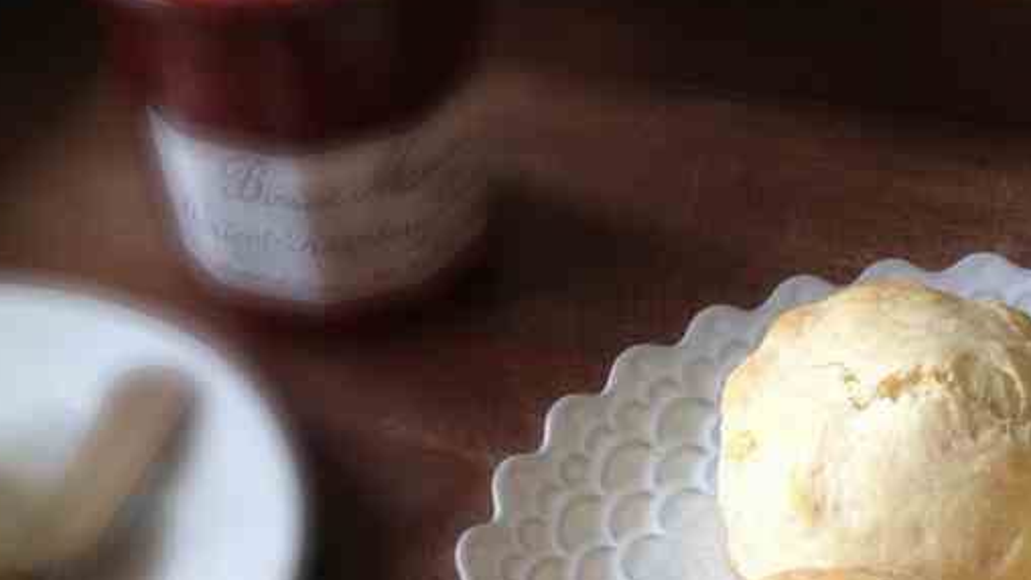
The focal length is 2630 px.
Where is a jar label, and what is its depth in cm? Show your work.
Position in the image: (329, 207)
Edges: (175, 211), (484, 199)
Size in the image = sqrt((484 - 175)^2 + (211 - 199)^2) = 309 px
Real size ≈ 5.4 cm
Depth = focal length * real size / size in the image = 2630 * 5.4 / 309 = 46.0 cm
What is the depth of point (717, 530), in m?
0.370
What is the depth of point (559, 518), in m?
0.365
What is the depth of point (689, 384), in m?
0.368
